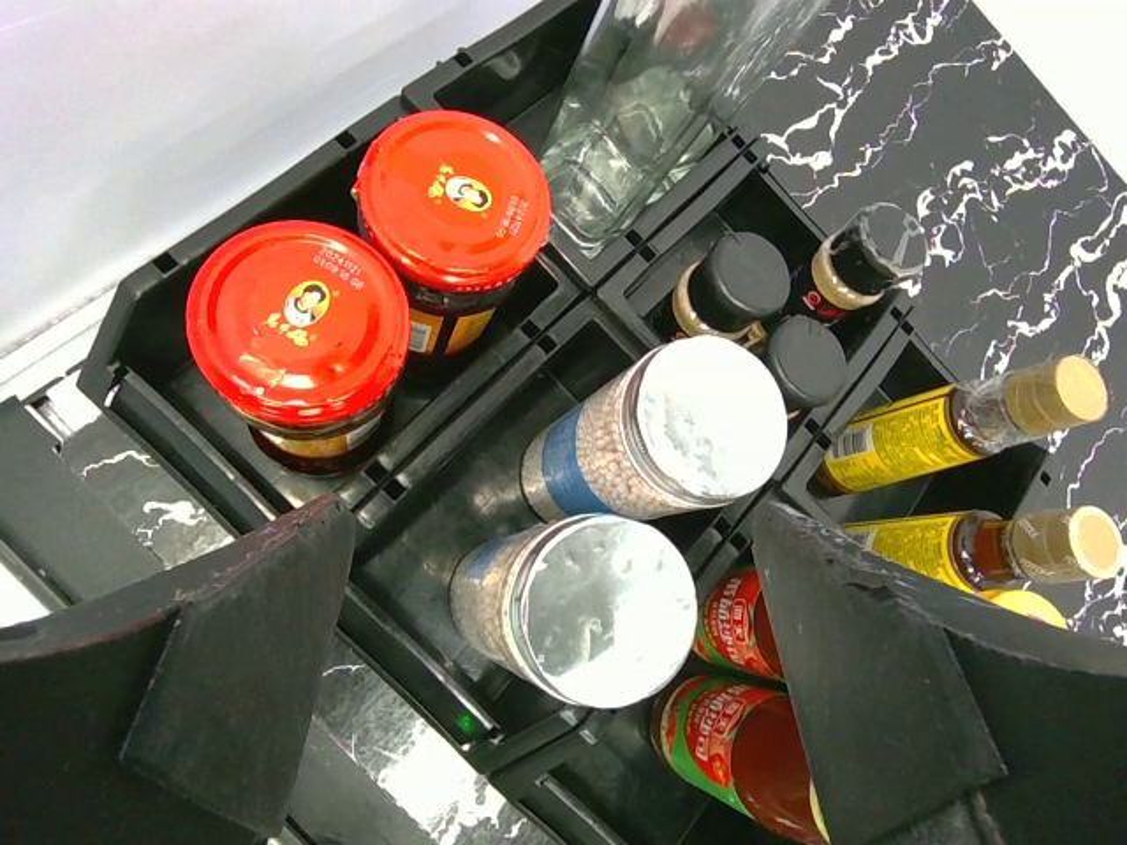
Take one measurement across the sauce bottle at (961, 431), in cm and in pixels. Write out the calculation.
True size ≈ 3.7 cm
Edge pixels: (950, 385), (970, 462)
Size in pixels = √((970 − 950)² + (462 − 385)²) = 80 px
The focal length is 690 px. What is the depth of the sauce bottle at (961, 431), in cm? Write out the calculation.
Distance = focal length × true size ÷ size in pixels = 690 × 3.7 ÷ 80 = 31.9 cm
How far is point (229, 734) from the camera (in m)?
0.093
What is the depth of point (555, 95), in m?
0.409
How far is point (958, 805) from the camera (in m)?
0.075
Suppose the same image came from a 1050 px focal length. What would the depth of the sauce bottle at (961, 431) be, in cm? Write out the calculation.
Distance = focal length × true size ÷ size in pixels = 1050 × 3.7 ÷ 80 = 48.6 cm
